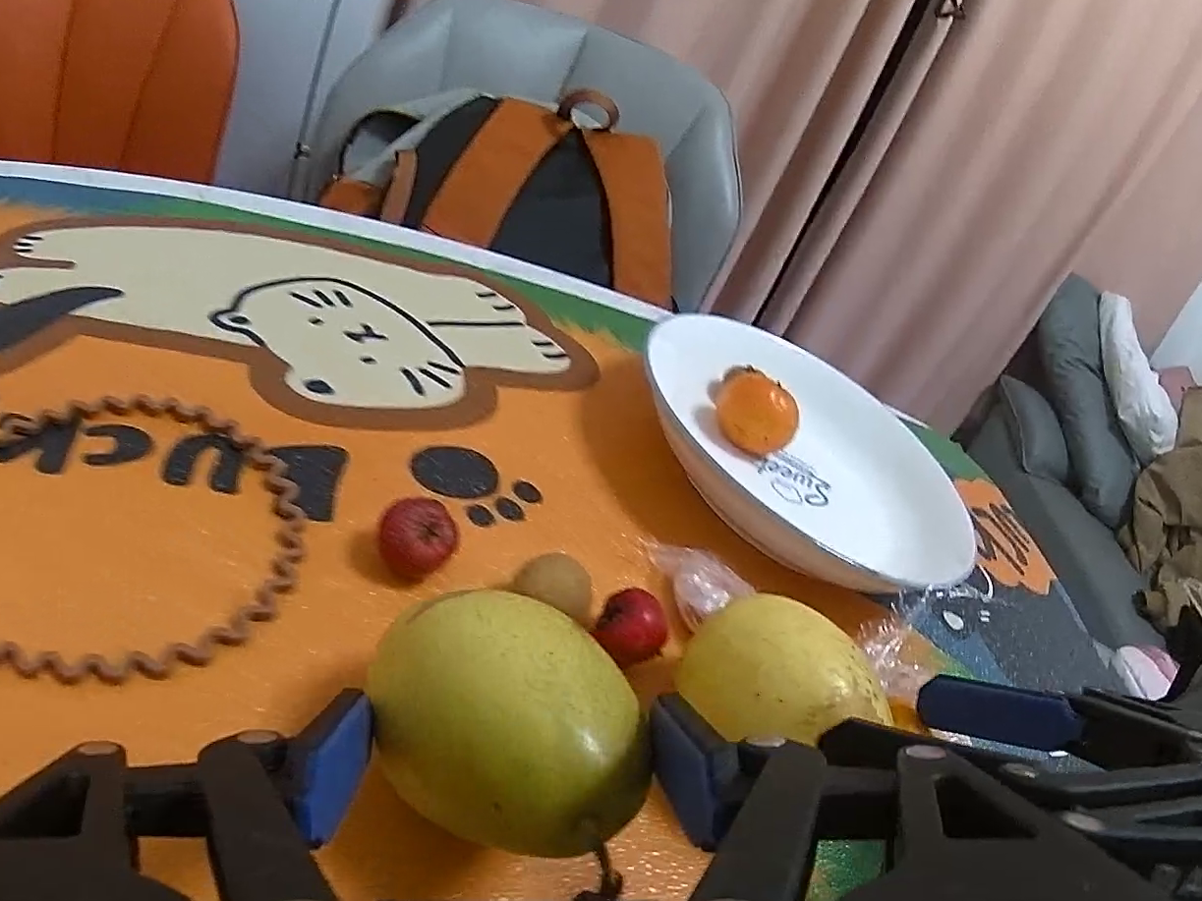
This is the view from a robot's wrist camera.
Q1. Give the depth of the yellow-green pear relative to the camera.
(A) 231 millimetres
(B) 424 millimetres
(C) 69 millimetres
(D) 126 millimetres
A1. D

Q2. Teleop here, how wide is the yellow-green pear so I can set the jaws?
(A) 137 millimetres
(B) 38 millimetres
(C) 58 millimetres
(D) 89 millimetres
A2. C

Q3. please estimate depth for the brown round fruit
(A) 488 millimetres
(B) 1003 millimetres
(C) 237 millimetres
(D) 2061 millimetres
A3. C

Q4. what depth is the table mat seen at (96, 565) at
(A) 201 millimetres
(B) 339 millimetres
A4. A

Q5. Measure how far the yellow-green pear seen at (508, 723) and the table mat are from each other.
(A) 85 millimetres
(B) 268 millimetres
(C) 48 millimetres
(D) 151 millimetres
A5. D

